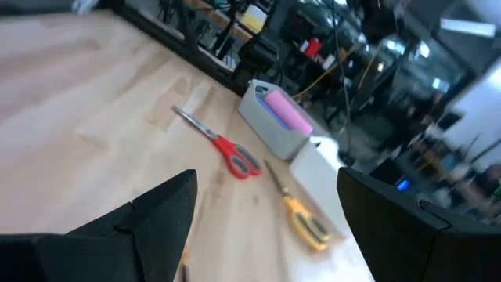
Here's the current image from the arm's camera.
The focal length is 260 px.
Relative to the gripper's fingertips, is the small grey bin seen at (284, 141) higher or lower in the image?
Higher

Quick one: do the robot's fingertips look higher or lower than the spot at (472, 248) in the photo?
Higher

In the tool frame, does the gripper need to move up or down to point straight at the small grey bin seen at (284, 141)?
Down

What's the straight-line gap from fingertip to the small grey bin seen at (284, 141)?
Approx. 431 millimeters

